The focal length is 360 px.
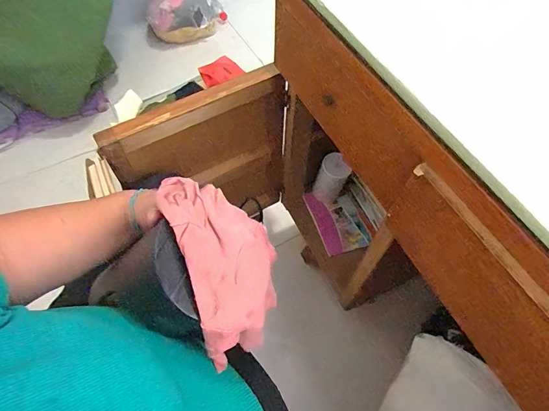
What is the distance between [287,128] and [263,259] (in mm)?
441

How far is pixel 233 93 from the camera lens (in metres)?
0.598

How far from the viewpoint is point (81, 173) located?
3.962 feet

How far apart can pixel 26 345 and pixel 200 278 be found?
0.597 ft

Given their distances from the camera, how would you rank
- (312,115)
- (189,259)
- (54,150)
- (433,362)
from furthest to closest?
(54,150)
(312,115)
(433,362)
(189,259)

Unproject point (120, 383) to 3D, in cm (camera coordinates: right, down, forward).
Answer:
(-15.3, 17.7, 36.0)

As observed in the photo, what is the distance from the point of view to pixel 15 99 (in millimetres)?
1202

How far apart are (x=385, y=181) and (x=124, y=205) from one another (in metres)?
0.604

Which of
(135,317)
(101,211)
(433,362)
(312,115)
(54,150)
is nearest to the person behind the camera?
(135,317)

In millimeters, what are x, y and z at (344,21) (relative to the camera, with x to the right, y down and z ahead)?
(131, -344, 677)

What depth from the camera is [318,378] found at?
32.49 inches

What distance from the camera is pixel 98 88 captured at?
1.274 m

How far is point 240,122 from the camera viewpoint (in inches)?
26.33

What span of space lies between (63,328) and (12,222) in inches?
5.31

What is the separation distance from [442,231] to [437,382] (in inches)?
15.53

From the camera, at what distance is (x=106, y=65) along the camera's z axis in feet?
3.970

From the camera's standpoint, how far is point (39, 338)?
339 millimetres

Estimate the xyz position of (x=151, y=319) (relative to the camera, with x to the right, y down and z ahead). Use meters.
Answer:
(-0.125, 0.116, 0.368)

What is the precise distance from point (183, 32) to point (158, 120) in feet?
3.439

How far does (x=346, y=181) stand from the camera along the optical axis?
885mm

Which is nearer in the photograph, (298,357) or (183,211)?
(183,211)

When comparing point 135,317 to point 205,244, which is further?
point 135,317

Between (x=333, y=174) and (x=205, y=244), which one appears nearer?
(x=205, y=244)
